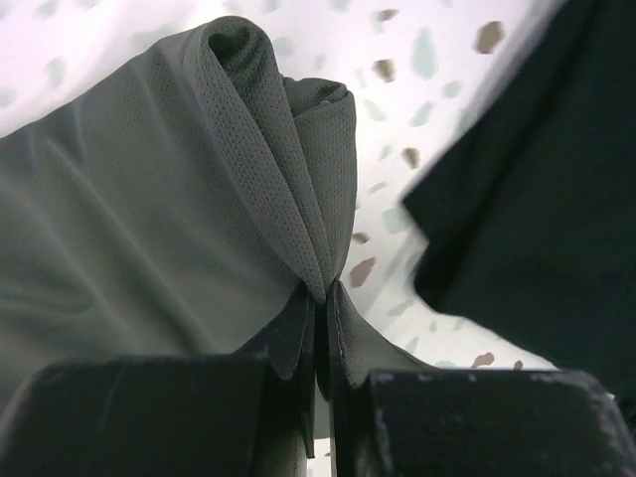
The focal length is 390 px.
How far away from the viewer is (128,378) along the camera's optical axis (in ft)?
0.107

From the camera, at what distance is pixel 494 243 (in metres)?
0.228

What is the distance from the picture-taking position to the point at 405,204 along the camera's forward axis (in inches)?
9.04

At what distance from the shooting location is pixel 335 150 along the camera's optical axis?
0.443ft

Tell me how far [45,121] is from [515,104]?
0.232 m

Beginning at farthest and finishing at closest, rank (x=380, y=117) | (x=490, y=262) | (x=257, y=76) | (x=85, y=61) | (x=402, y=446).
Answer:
(x=490, y=262), (x=380, y=117), (x=85, y=61), (x=257, y=76), (x=402, y=446)

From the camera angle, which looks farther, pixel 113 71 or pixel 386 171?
pixel 386 171

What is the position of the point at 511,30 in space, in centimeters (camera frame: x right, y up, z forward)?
(10.4, 12.1, 21.7)

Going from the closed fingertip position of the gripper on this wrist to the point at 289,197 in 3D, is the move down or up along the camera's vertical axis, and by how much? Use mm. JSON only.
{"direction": "up", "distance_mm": 34}

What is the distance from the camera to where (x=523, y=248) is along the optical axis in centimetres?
23.3

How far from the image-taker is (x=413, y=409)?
0.101ft

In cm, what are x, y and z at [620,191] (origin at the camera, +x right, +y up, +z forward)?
(18.4, 3.3, 24.1)

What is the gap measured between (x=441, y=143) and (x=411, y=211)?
4.2cm

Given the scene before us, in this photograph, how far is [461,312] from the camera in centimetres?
24.4

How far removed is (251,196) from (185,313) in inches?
3.04

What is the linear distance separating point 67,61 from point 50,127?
0.029m

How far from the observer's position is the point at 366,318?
0.246 meters

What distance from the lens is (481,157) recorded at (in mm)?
220

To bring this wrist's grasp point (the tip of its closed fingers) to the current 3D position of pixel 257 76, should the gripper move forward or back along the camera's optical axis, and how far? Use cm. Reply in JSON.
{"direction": "back", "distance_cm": 2.0}

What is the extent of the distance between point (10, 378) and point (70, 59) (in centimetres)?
15.8

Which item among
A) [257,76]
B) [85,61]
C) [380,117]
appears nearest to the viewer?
[257,76]

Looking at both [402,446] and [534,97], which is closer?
[402,446]

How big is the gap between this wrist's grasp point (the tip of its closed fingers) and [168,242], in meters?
0.076

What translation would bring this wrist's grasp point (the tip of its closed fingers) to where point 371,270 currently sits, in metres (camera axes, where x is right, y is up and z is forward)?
(0.029, 0.002, 0.087)

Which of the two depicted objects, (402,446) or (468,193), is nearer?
(402,446)

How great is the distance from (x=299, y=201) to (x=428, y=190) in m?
0.113

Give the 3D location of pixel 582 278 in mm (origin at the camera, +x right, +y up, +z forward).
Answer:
(169, -22, 255)
